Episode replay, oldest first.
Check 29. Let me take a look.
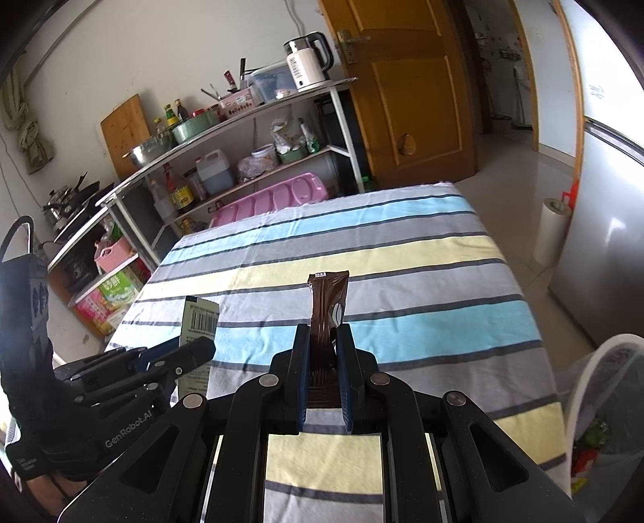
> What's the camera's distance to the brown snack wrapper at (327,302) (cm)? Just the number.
13.2
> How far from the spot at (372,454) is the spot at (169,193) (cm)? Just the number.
132.0
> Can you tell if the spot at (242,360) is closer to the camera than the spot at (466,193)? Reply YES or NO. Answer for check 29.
YES
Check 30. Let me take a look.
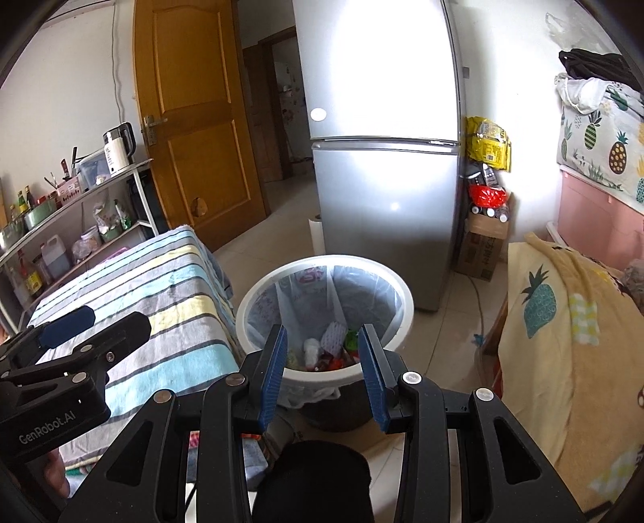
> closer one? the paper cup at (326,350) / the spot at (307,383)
spot at (307,383)
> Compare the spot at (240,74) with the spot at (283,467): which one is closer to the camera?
spot at (283,467)
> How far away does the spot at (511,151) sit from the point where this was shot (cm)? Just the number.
74.9
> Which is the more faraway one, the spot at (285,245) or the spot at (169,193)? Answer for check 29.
spot at (169,193)
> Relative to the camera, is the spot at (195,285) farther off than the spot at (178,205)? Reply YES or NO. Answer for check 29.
NO
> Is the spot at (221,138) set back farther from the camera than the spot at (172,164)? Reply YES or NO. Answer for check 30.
YES
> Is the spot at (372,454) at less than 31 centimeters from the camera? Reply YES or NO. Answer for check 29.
YES
